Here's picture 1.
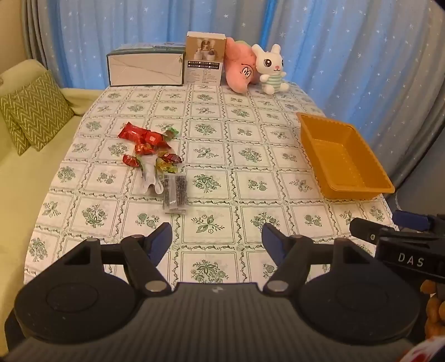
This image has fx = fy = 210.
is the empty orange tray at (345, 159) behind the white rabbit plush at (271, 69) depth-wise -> No
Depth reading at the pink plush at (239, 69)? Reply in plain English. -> 66.9 centimetres from the camera.
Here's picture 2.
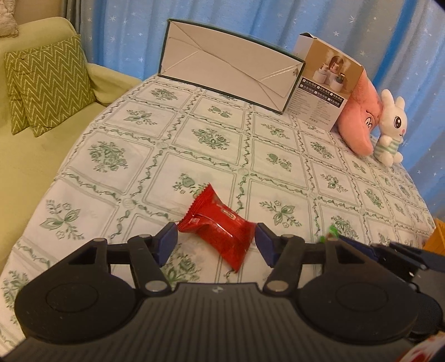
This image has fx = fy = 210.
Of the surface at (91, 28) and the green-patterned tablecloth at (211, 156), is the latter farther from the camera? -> No
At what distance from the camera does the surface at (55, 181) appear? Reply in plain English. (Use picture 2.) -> Estimated at 16.7 centimetres.
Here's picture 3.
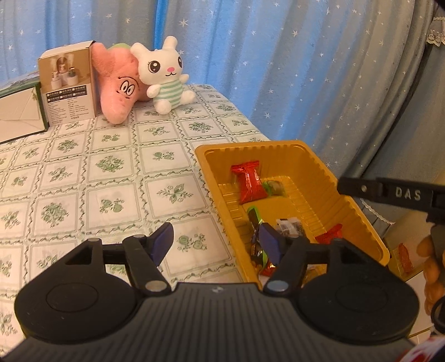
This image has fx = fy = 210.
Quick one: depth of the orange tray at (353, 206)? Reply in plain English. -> Estimated at 27.0 centimetres.
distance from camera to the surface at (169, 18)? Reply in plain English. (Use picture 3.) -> I'd say 49.2 centimetres.
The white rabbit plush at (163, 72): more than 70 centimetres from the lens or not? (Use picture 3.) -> No
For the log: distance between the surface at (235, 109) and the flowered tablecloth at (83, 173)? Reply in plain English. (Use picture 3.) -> I get 42.0 centimetres.
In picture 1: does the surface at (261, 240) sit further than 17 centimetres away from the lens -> Yes
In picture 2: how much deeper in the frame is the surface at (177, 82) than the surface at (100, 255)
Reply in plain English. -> The gap is 31.4 centimetres.
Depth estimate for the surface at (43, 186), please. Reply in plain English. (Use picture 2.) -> The surface at (43, 186) sits about 49.6 centimetres away.
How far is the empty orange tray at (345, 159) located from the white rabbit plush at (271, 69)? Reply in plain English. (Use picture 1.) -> Best guess: 39.3 centimetres.
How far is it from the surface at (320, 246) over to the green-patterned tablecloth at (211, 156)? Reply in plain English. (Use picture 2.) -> That's roughly 18.6 centimetres.
